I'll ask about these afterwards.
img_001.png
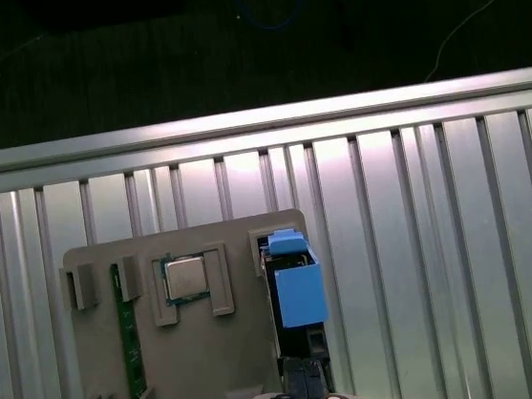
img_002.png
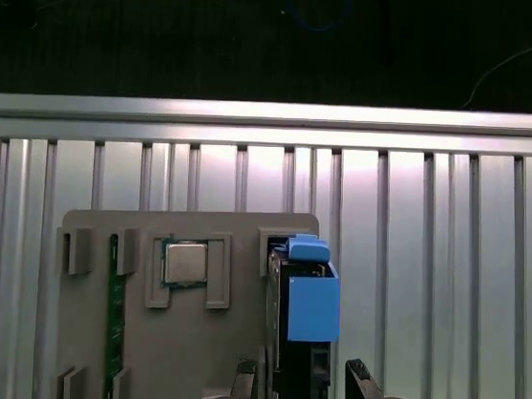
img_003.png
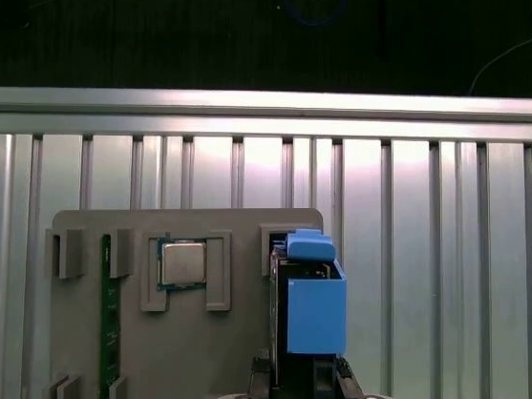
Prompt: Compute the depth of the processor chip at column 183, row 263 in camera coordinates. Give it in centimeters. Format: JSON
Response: {"value_cm": 27.6}

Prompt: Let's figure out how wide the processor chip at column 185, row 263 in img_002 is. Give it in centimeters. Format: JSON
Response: {"value_cm": 3.0}

